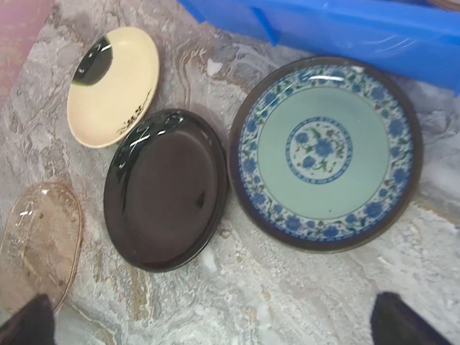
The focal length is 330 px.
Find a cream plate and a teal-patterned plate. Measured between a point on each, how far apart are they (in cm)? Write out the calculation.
Cream plate: at (113, 88), depth ≈ 42.4 cm
Teal-patterned plate: at (326, 156), depth ≈ 27.0 cm
Gap in the image plane ≈ 23.2 cm
Depth gap = 42.4 - 27.0 = 15.4 cm
Straight-line distance = sqrt(gap in the image plane^2 + depth gap^2) = sqrt(23.2^2 + 15.4^2) = 27.8 cm
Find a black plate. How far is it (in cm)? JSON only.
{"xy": [165, 195], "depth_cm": 33.1}
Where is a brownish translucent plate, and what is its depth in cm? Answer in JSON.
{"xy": [39, 249], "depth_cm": 41.0}
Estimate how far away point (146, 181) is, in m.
0.346
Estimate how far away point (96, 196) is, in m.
0.389
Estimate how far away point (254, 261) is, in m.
0.277
